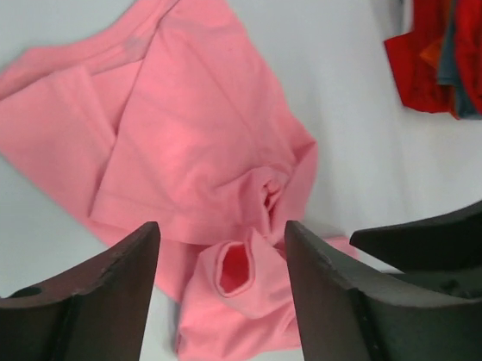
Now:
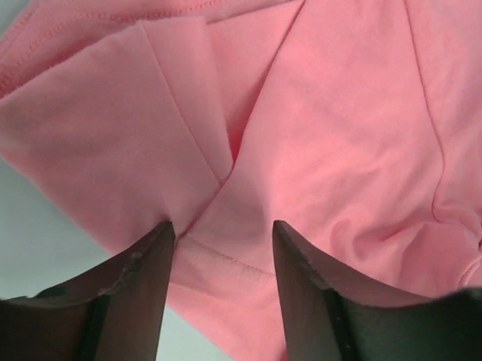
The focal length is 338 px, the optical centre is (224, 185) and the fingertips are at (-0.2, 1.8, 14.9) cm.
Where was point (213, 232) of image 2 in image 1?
[114, 184]
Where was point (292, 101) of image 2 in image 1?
[147, 108]
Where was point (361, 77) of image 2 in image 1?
[186, 94]
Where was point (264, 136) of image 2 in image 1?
[133, 126]
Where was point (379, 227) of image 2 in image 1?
[223, 176]
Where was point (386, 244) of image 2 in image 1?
[228, 184]
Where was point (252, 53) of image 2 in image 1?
[119, 86]
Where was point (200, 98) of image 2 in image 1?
[93, 108]
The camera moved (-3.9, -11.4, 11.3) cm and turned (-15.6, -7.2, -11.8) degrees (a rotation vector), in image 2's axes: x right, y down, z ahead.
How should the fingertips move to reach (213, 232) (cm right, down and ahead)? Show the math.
Match in image 1: (114, 184)
Lens distortion: small
Corrected for the turn = (114, 184) rotated by (15.6, 7.2, 11.8) degrees = (167, 73)
Disparity in y = 73 - 232 = -159 px
Pixels from centre = 73 - 185 = -112 px
Depth = (focal length · move down - pixels from centre · move ahead) / disparity = (338 · (-11.4) - (-112) · 11.3) / (-159) = (-3853.2 - (-1265.6)) / (-159) = -2587.6 / (-159) = 16.3 cm
Right of the camera = (x - centre x) · depth / focal length = (213 - 224) · 16.3 / 338 = -0.5 cm
Down from the camera = (y - centre y) · depth / focal length = (232 - 185) · 16.3 / 338 = 2.3 cm
From the fingertips = (right, down, depth) - fingertips = (-0.5, 2.3, 16.3) - (-0.2, 1.8, 14.9) = (-0.3, 0.5, 1.4) cm
Would closing now pinch that exact spot? maybe
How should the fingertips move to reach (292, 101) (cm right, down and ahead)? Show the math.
Match in image 1: (147, 108)
Lens distortion: small
Corrected for the turn = (147, 108) rotated by (15.6, 7.2, 11.8) degrees = (213, -7)
Disparity in y = -7 - 101 = -108 px
Pixels from centre = -7 - 185 = -192 px
Depth = (focal length · move down - pixels from centre · move ahead) / disparity = (338 · (-11.4) - (-192) · 11.3) / (-108) = (-3853.2 - (-2169.6)) / (-108) = -1683.6 / (-108) = 15.6 cm
Right of the camera = (x - centre x) · depth / focal length = (292 - 224) · 15.6 / 338 = 3.1 cm
Down from the camera = (y - centre y) · depth / focal length = (101 - 185) · 15.6 / 338 = -3.9 cm
From the fingertips = (right, down, depth) - fingertips = (3.1, -3.9, 15.6) - (-0.2, 1.8, 14.9) = (3.3, -5.7, 0.7) cm
Would closing now pinch that exact spot? no
